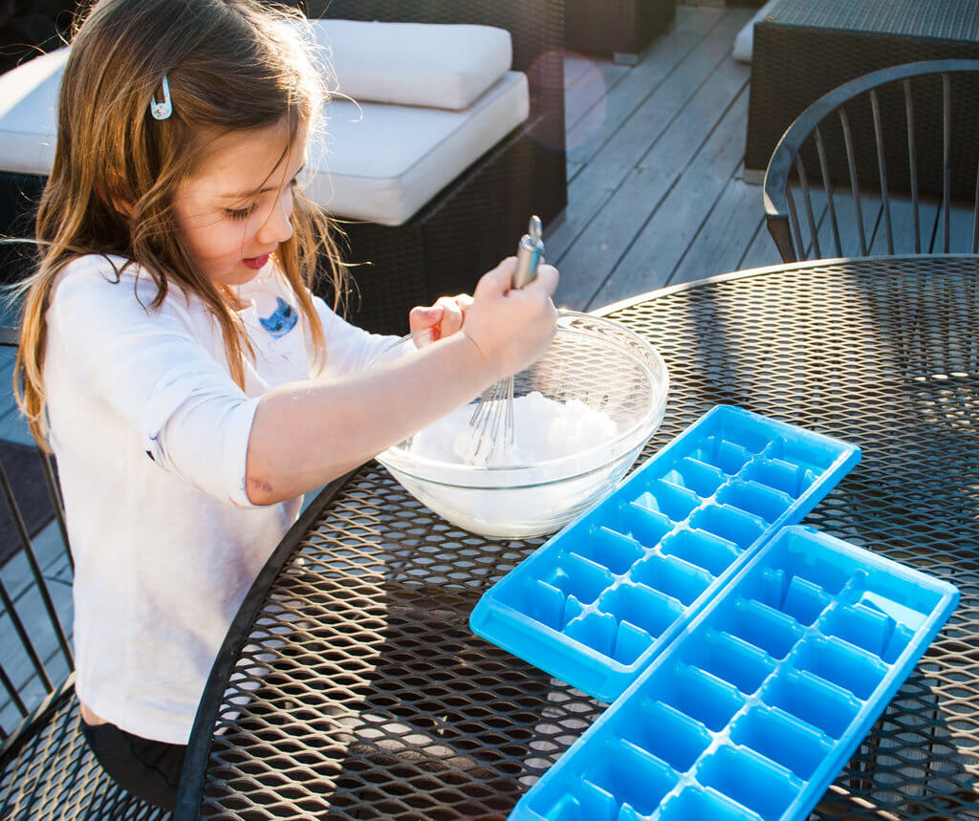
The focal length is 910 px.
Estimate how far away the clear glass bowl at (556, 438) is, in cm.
74.5
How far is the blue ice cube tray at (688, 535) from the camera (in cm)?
71.7
